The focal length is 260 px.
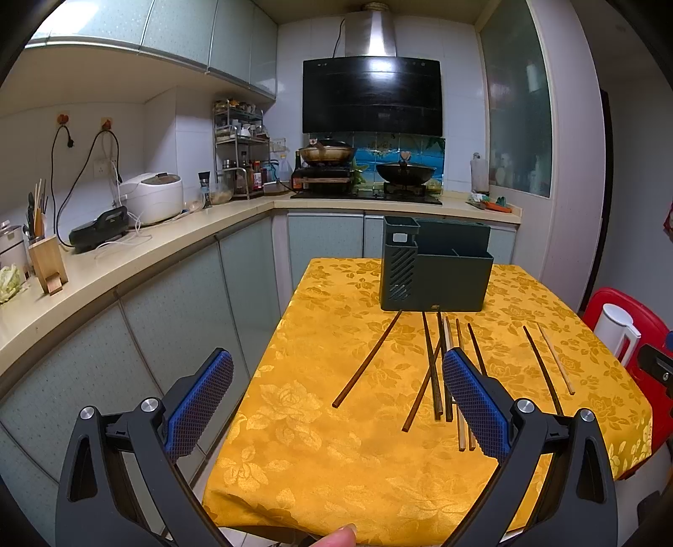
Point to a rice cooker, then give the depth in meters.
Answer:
(154,197), 0.771 meters

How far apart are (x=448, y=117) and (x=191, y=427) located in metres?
1.781

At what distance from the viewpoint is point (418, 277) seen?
439mm

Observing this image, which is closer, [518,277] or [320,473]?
[320,473]

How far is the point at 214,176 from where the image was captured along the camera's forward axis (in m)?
1.235

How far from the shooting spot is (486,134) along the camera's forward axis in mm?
1257

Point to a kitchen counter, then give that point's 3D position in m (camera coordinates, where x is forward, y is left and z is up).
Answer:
(125, 269), at (0.428, 0.458, 0.022)

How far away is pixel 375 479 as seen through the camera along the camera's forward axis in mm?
188

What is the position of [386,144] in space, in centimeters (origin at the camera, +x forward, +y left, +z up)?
(144.4, -31.1, 83.8)

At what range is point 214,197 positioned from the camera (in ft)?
3.801

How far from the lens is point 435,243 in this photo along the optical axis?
17.82 inches

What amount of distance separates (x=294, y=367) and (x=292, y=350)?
38 mm

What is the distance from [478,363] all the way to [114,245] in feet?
3.253

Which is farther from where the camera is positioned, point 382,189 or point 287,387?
point 382,189

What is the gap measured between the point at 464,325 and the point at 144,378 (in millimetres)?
727

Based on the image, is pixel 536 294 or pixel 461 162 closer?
pixel 536 294

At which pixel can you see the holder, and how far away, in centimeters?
[437, 274], 43.2 centimeters

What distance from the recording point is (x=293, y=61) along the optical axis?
128.2 cm

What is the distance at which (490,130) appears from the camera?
121.7 cm

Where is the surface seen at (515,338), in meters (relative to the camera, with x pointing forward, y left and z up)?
(0.368, -0.313, -0.102)
